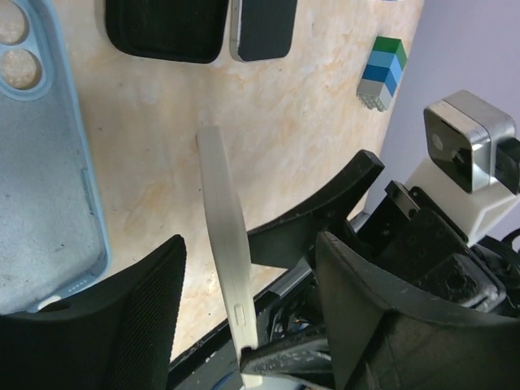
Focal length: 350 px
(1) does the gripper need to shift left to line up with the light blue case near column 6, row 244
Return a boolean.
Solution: True
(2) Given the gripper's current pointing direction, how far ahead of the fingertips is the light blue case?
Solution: ~5 millimetres.
